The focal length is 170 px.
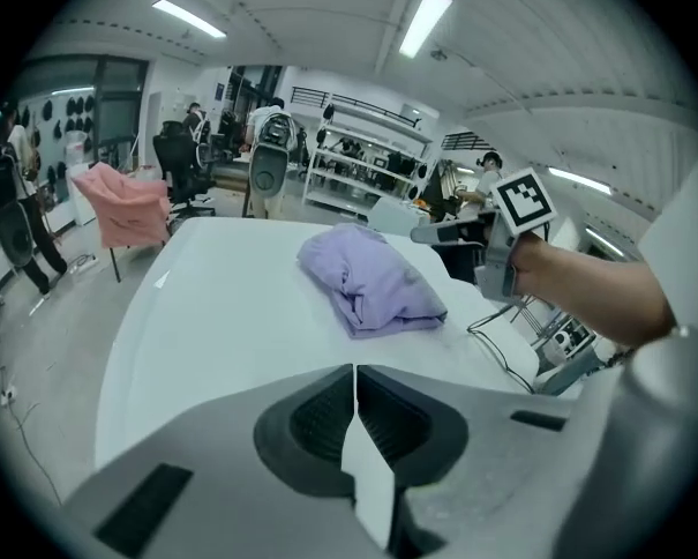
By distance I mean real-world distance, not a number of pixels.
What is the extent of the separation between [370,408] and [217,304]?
0.739 ft

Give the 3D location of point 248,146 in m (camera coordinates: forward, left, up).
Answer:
(1.566, 1.168, 1.549)

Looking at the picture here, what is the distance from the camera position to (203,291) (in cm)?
20.7

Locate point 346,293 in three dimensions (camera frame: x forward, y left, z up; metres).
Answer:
(0.247, 0.003, -0.021)

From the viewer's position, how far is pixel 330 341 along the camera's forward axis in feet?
0.704

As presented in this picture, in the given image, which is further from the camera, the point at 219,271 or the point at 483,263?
the point at 219,271

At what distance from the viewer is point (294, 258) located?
330 millimetres

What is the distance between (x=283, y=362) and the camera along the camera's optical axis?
17.6 cm

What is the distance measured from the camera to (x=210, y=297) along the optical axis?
0.205 meters

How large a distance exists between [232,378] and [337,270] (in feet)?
0.626

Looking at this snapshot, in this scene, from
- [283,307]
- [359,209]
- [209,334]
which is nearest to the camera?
[209,334]

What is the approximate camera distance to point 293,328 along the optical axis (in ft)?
0.700

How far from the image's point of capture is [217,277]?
0.234m

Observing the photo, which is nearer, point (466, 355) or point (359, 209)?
point (466, 355)

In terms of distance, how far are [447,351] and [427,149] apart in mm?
3876

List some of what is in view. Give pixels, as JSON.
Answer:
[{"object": "pink cloth", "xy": [122, 208]}]

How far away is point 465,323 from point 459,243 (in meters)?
0.219

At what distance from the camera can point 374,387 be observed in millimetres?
84
